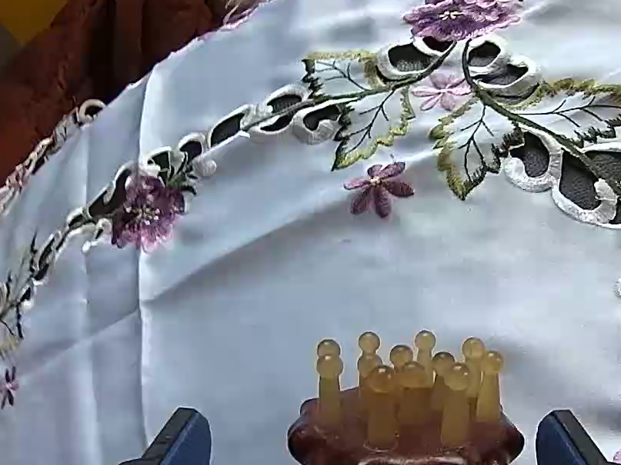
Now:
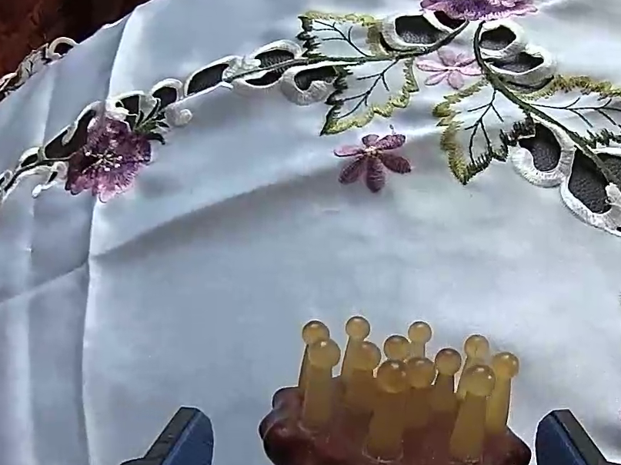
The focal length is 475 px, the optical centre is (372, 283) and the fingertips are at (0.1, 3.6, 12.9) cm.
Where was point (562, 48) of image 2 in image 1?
[544, 54]
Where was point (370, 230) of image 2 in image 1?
[380, 255]
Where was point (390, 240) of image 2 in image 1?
[398, 262]
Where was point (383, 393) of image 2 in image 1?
[374, 393]
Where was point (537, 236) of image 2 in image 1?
[530, 241]
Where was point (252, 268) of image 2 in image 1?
[279, 300]
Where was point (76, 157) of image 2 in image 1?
[118, 213]
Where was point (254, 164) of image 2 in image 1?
[276, 205]
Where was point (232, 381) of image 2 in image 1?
[267, 401]
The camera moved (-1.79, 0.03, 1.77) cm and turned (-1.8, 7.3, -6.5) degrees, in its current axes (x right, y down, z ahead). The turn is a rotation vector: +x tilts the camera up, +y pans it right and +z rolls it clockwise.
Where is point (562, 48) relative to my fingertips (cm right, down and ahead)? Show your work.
Same point in image 1: (544, 54)
Lens distortion: large, but it mostly cancels out here
Without the rotation = (544, 54) rotated by (1.8, -7.3, 6.5) degrees = (505, 62)
Parallax in x = 505 - 562 = -57 px
Pixels from centre = 505 - 372 = 133 px
Depth = (focal length · move right - pixels from centre · move ahead) / parallax = (475 · (-1.79) - 133 · 1.77) / (-57) = (-850.25 - 235.41) / (-57) = -1085.66 / (-57) = 19.0 cm
Right of the camera ≈ 8.9 cm
Down from the camera ≈ -11.1 cm
Offset = (right, down, depth) - fingertips = (8.9, -11.1, 19.0) - (0.1, 3.6, 12.9) = (8.8, -14.7, 6.1) cm
Would the fingertips close on that exact spot? no
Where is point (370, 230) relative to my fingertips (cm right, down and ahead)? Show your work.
Same point in image 1: (380, 255)
Lens distortion: small
Without the rotation = (380, 255) rotated by (1.8, -7.3, 6.5) degrees = (323, 237)
Parallax in x = 323 - 370 = -47 px
Pixels from centre = 323 - 372 = -49 px
Depth = (focal length · move right - pixels from centre · move ahead) / parallax = (475 · (-1.79) - (-49) · 1.77) / (-47) = (-850.25 - (-86.73)) / (-47) = -763.52 / (-47) = 16.2 cm
Right of the camera = (x - centre x) · depth / focal length = (370 - 372) · 16.2 / 475 = -0.1 cm
Down from the camera = (y - centre y) · depth / focal length = (230 - 283) · 16.2 / 475 = -1.8 cm
Offset = (right, down, depth) - fingertips = (-0.1, -1.8, 16.2) - (0.1, 3.6, 12.9) = (-0.2, -5.4, 3.3) cm
Would the fingertips close on that exact spot? no
